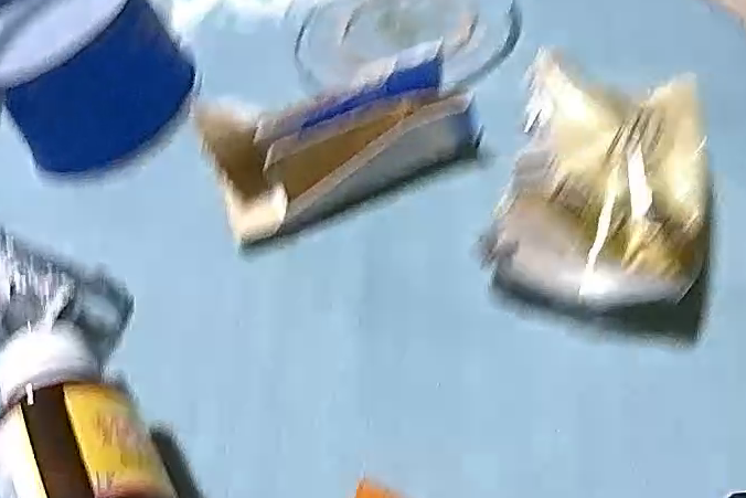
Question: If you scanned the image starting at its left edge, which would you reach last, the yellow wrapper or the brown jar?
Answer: the yellow wrapper

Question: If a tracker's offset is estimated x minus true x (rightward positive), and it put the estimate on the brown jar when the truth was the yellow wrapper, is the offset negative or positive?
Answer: negative

